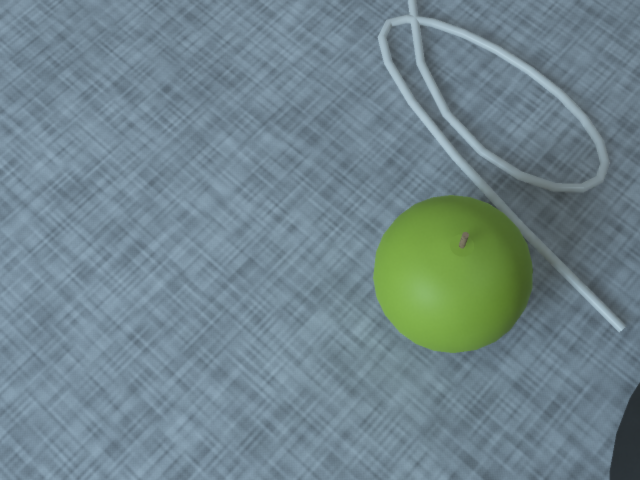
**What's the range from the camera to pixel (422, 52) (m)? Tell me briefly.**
0.443 metres or so.

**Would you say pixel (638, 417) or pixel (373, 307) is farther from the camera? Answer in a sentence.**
The farther one is pixel (373, 307).

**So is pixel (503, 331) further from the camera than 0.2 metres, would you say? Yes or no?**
Yes

